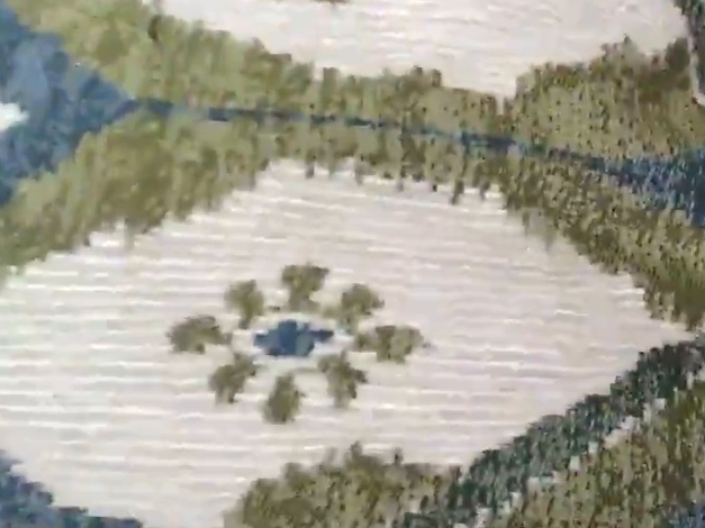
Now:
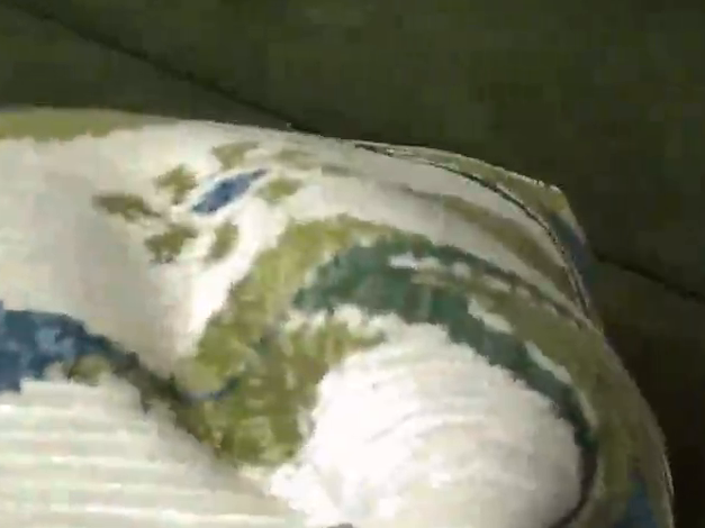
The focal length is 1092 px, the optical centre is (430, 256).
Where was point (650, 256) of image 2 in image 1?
out of view
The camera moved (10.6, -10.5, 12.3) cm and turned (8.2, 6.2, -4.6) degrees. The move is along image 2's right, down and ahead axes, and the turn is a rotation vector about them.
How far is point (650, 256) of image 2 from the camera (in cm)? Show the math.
Match in image 1: out of view, so can't triangulate
Estimated depth ~ 51.3 cm
